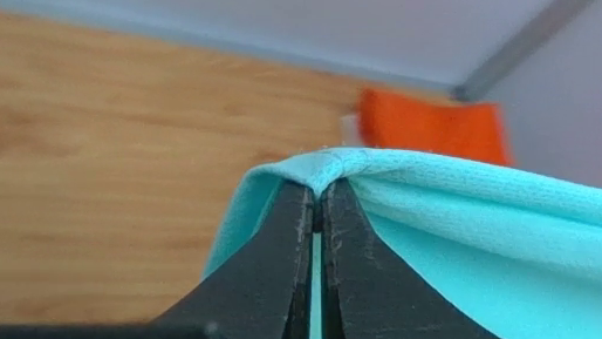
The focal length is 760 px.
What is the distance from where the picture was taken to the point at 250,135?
88.0 centimetres

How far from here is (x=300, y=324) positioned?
0.079 meters

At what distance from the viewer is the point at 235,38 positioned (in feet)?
3.058

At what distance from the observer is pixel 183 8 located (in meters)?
0.872

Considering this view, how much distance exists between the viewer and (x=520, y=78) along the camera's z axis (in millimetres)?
1076

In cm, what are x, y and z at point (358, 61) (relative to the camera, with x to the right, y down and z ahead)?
(8.0, -14.9, 103.8)

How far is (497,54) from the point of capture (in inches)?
42.99

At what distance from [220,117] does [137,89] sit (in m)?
0.101

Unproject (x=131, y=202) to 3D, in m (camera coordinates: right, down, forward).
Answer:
(-0.164, 0.030, 0.751)

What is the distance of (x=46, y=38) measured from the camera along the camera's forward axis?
79.5 cm

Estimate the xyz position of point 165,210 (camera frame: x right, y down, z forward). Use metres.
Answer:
(-0.133, 0.039, 0.767)

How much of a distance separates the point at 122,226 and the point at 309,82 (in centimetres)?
35.1

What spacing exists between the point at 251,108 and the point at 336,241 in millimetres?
806

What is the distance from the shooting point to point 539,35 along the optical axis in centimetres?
104.3

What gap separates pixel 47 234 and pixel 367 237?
0.628 m

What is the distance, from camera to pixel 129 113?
804 millimetres

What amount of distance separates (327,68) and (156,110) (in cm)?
27.9

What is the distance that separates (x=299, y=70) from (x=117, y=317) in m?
0.423
